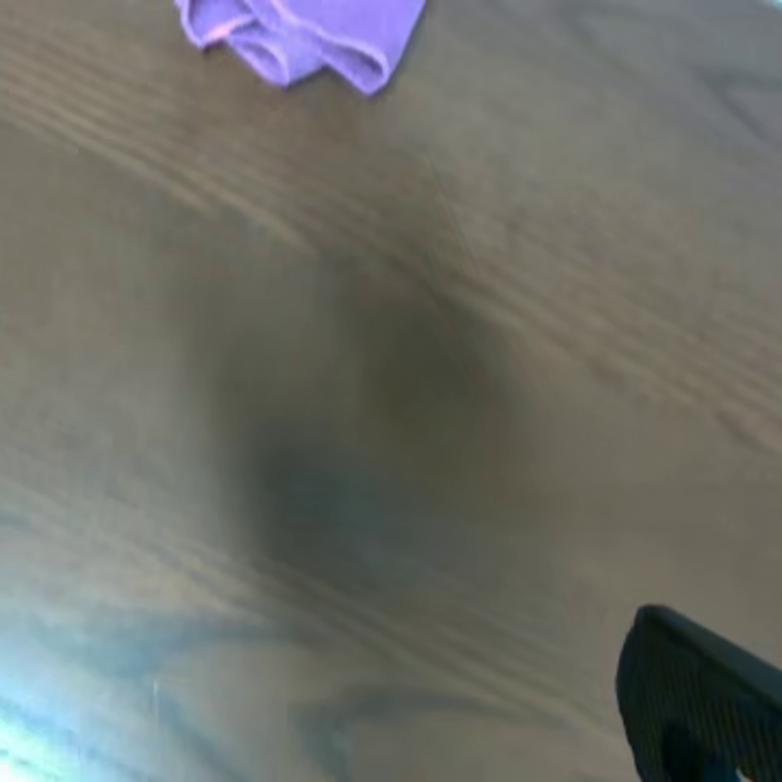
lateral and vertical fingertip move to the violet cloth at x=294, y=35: Right: 0 inches, then up: 3 inches
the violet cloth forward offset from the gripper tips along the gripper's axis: 14 inches
